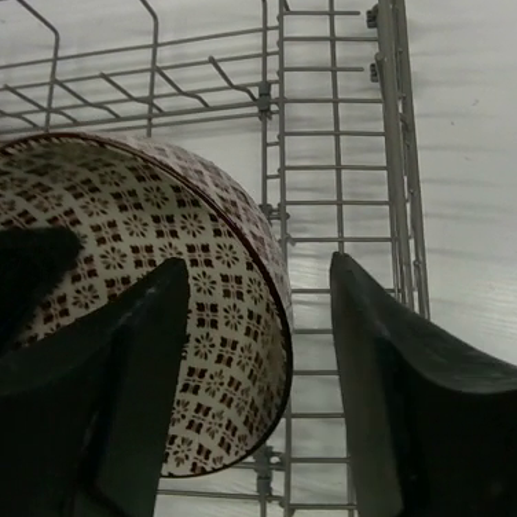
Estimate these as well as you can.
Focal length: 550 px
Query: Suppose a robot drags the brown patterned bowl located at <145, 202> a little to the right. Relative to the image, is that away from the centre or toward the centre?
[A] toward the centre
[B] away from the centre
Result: A
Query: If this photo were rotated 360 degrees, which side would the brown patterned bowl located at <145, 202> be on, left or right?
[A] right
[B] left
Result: B
